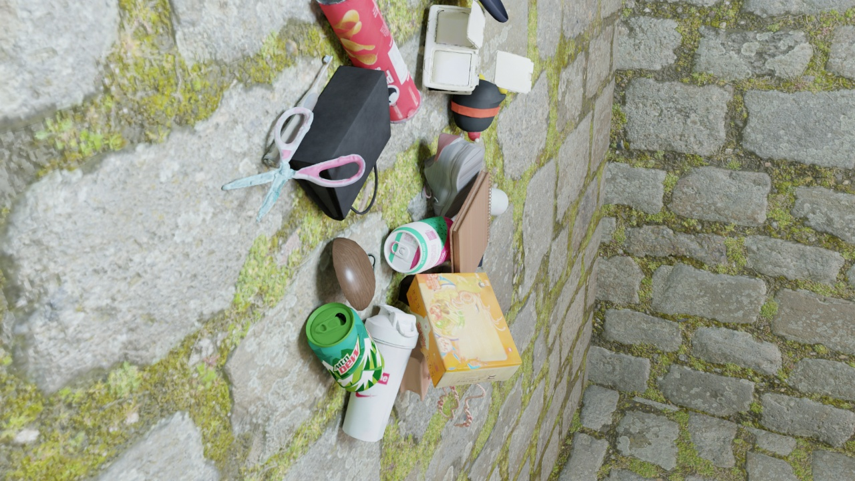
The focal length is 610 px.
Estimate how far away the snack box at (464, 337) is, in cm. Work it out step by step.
Opposite edges: (448, 273), (479, 382)
Actual span parallel to the image plane ~ 20.0 cm
Apparent span = sqrt((479 - 448)**2 + (382 - 273)**2) = 113 px
Depth = focal length * actual span / apparent span = 610 * 20.0 / 113 = 108.0 cm
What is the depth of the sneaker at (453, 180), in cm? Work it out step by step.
Opposite edges: (473, 142), (435, 215)
Actual span parallel to the image plane ~ 15.6 cm
Apparent span = sqrt((473 - 435)**2 + (215 - 142)**2) = 82 px
Depth = focal length * actual span / apparent span = 610 * 15.6 / 82 = 116.0 cm
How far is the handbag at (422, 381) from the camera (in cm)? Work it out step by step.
Opposite edges: (410, 353), (483, 397)
Actual span parallel to the image plane ~ 16.4 cm
Apparent span = sqrt((483 - 410)**2 + (397 - 353)**2) = 85 px
Depth = focal length * actual span / apparent span = 610 * 16.4 / 85 = 117.7 cm
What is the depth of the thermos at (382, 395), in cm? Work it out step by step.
Opposite edges: (397, 308), (350, 437)
Actual span parallel to the image plane ~ 23.3 cm
Apparent span = sqrt((397 - 350)**2 + (437 - 308)**2) = 137 px
Depth = focal length * actual span / apparent span = 610 * 23.3 / 137 = 103.7 cm
